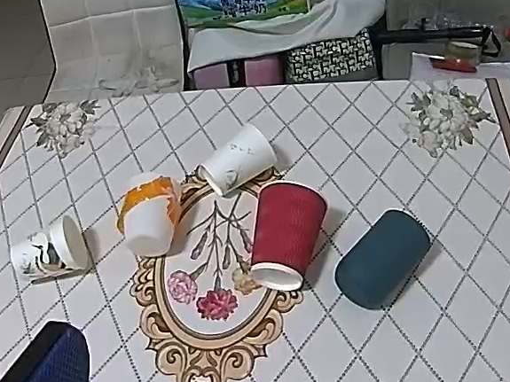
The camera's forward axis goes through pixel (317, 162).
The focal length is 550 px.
What is the 3D position of the white mug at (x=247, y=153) relative to the camera, given as x, y, z in mm with axes x right, y down, z forward?
(-90, -26, 750)
Write the position of the dark red ribbed paper cup relative to the camera as x, y, z, in mm, using the axes x right, y down, z forward.
(-32, 49, 656)
